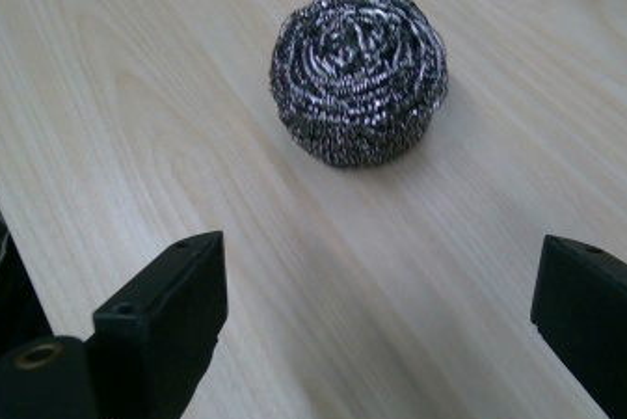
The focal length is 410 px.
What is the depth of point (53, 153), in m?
0.17
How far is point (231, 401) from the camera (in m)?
0.14
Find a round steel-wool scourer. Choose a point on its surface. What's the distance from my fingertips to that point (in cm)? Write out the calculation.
Where the fingertips would meet: pixel (371, 246), depth ≈ 11.2 cm
Round steel-wool scourer: pixel (358, 75), depth ≈ 12.5 cm
Ahead = object depth - fingertip depth = 12.5 - 11.2 = 1.3 cm
Right of the fingertips ≈ -0.3 cm
Down from the fingertips ≈ -5.2 cm
Total distance = sqrt(ahead^2 + right^2 + down^2) = sqrt(1.3^2 + (-0.3)^2 + (-5.2)^2) = 5.4 cm
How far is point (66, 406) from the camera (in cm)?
5.0
